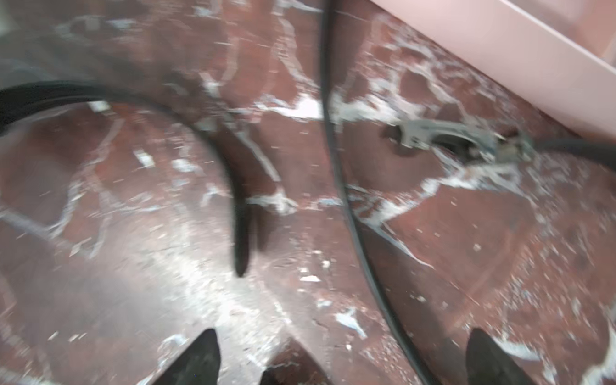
- Can you see whether point [179, 380] or point [444, 70] is farther from the camera? Reply in plain English.
- Point [444, 70] is more distant.
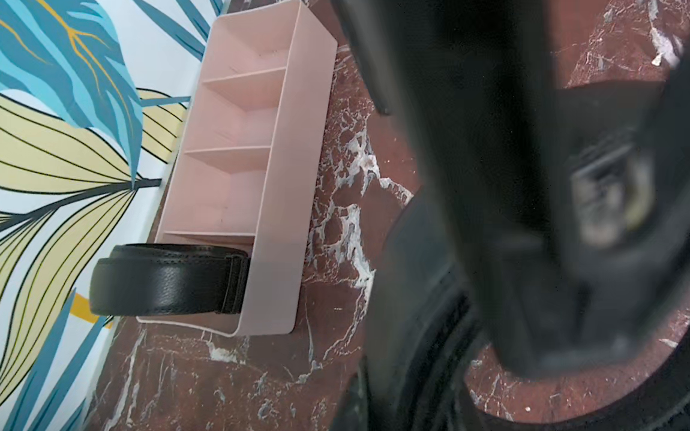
- Can you see whether point [234, 310] or point [247, 221] is farther from the camera? Reply in plain English.
- Point [247, 221] is more distant.
